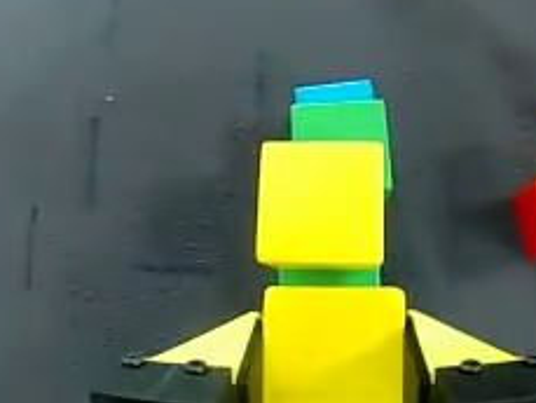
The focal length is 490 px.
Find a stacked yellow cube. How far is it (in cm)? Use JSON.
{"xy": [321, 202], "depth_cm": 12.3}
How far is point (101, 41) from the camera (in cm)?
24.3
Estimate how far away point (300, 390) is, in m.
0.098
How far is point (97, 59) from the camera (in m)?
0.240
